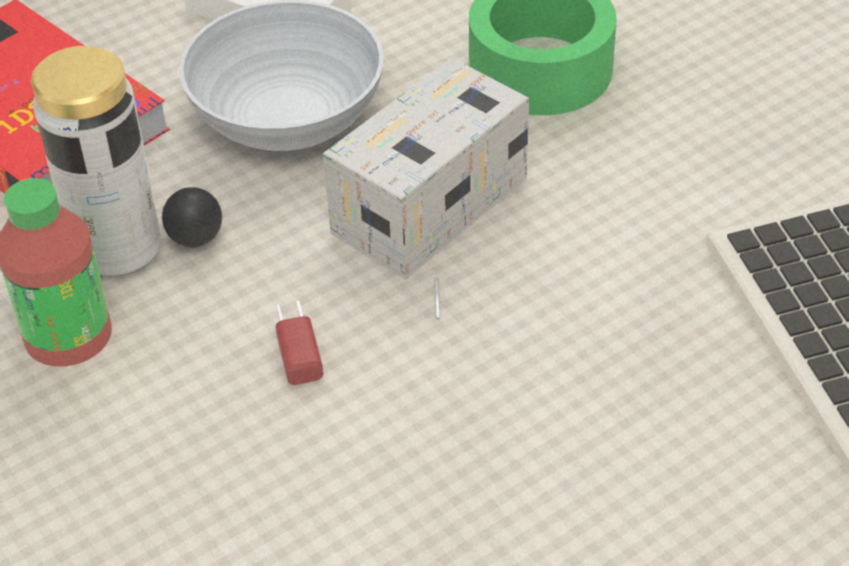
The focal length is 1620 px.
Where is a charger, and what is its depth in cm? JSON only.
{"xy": [299, 348], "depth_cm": 99.1}
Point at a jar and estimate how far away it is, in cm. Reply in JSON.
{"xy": [97, 154], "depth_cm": 98.2}
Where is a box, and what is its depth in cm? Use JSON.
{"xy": [426, 166], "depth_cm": 102.1}
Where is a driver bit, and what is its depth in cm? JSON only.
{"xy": [437, 298], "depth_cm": 103.9}
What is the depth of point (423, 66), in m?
1.206
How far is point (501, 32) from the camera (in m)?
1.208
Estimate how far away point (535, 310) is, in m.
1.033
